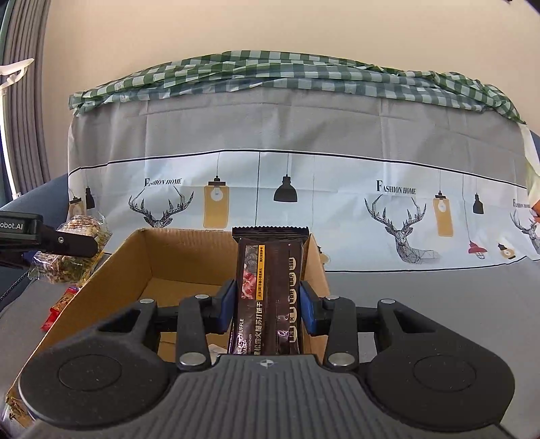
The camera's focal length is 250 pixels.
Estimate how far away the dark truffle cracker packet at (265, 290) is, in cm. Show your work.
Physical size ≈ 3.1 cm
Endpoints: (237, 289), (298, 292)
Apparent size = √((298 - 237)² + (292 - 289)²) = 61 px
Depth = focal length · physical size / apparent size = 250 · 3.1 / 61 = 12.7 cm
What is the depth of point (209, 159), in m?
0.578
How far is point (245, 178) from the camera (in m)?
0.585
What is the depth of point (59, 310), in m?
0.317
